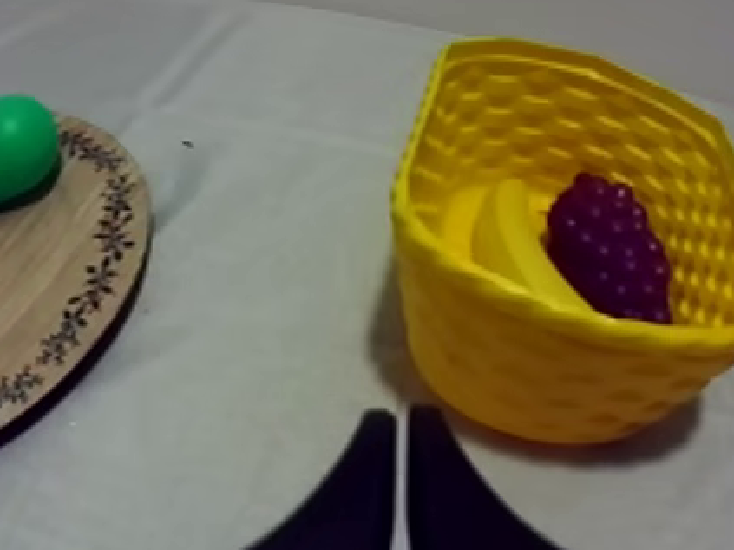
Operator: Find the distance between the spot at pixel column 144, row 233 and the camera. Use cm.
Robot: About 36.8 centimetres.
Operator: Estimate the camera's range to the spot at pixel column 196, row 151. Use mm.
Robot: About 444 millimetres.
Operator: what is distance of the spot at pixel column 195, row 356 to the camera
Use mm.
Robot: About 328 millimetres.
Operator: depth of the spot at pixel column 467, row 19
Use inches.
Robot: About 23.8 inches.
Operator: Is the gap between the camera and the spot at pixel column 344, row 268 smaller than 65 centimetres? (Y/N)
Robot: Y.
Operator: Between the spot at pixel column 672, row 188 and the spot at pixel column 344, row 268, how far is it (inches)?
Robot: About 8.2 inches.
